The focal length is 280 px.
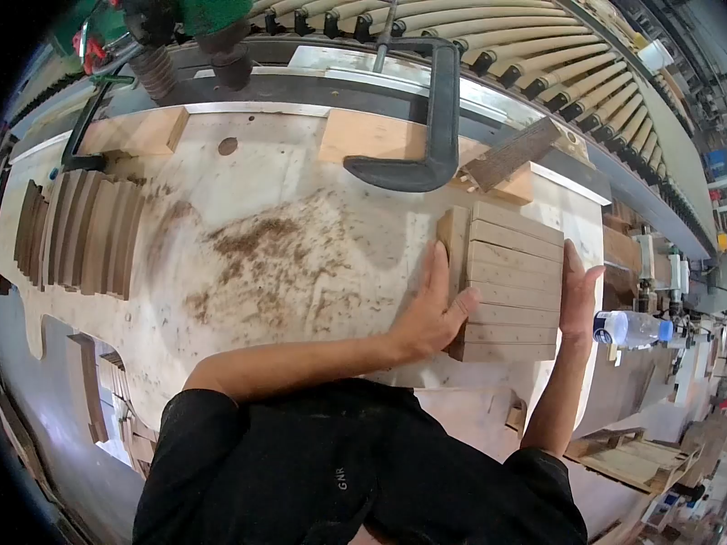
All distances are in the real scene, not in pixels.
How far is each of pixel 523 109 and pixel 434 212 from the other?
1.368ft

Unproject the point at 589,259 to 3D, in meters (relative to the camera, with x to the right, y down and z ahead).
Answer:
(0.491, -0.033, 0.466)

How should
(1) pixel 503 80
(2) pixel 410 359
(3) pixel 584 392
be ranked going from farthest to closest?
(1) pixel 503 80
(3) pixel 584 392
(2) pixel 410 359

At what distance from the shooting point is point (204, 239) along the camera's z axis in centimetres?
37.5

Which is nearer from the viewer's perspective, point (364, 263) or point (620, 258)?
point (364, 263)

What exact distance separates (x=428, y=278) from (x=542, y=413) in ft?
1.000

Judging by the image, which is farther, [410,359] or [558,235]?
[558,235]

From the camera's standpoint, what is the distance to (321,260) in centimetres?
39.2

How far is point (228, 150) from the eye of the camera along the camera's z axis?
0.390 meters

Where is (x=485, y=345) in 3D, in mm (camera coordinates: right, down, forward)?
(157, 96, 332)

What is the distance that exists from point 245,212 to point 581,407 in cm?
78.8

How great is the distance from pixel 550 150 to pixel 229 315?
0.635 metres

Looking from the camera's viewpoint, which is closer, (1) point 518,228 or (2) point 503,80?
(1) point 518,228

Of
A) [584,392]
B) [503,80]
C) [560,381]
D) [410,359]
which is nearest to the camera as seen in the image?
[410,359]

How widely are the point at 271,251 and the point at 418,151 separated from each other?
0.854 feet

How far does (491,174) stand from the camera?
0.387 m

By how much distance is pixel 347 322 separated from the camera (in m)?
0.390

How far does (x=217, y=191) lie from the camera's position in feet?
1.252

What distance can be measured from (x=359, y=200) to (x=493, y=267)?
21.5 centimetres

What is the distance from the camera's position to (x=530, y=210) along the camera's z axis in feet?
1.460

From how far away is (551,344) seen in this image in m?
0.348

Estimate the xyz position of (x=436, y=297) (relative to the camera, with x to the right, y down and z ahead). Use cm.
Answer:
(8.5, 3.0, 32.0)

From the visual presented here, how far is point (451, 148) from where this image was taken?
350 millimetres
